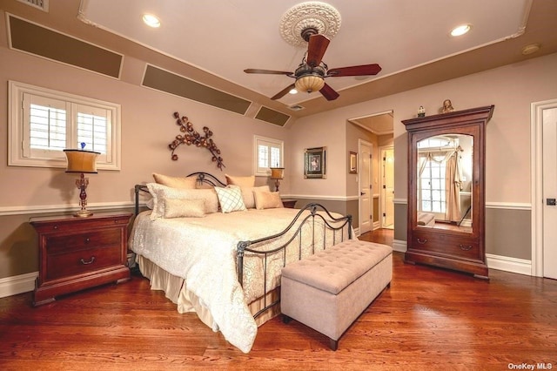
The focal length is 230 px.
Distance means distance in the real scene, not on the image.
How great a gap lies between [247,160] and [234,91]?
134cm

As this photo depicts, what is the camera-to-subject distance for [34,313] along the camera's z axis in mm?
2082

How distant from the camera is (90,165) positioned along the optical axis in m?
2.48

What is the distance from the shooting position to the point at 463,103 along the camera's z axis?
11.1 feet

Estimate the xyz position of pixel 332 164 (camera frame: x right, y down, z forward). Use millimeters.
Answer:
(1136, -452, 4883)

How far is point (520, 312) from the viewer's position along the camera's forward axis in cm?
209

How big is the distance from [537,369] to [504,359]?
6.0 inches

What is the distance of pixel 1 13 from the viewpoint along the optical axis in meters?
2.11

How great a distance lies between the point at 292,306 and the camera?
1.81m

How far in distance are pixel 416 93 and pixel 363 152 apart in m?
1.82

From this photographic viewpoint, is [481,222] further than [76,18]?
Yes

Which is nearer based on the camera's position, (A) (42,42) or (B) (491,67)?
(A) (42,42)

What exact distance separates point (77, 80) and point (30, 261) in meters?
2.14

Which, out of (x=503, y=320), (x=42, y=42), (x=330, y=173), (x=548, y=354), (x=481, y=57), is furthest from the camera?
(x=330, y=173)

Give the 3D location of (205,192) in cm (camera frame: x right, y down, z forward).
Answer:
(-100, 10, 315)

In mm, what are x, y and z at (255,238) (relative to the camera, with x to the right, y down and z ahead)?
(-190, 435, 1899)

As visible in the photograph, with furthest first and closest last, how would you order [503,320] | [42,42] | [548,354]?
[42,42]
[503,320]
[548,354]

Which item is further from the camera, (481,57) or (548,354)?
(481,57)

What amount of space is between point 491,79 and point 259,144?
3.81m

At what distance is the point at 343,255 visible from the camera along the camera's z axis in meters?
2.16

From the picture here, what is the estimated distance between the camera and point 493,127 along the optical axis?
3174 mm

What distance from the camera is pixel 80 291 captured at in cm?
248

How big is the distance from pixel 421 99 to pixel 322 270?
346 centimetres
